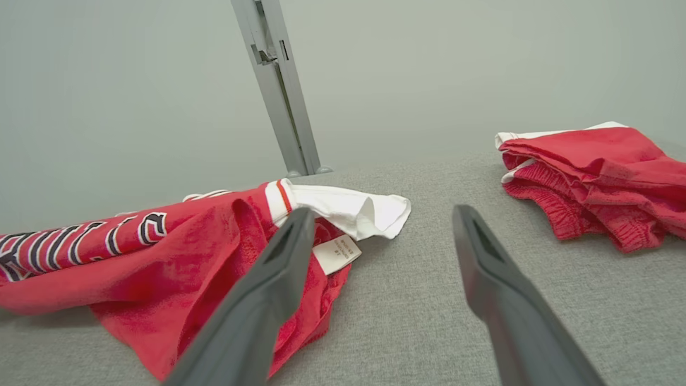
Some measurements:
Could you check which is nearer to the camera, pixel (437, 327) or pixel (167, 299)?
pixel (437, 327)
Verify: pixel (196, 306) has smaller depth from the camera than pixel (17, 250). Reply YES or NO.
YES
If you measured from the camera, would pixel (437, 382) or pixel (587, 152) be closer?
pixel (437, 382)
Tell me if pixel (38, 94) is beyond 70 inches from the camera. Reply YES or NO.
NO
how far away is pixel (437, 327) from pixel (167, 299)
around 7.4 inches
Length of the straight line joining pixel (587, 152) and pixel (38, 94)?
around 37.3 inches
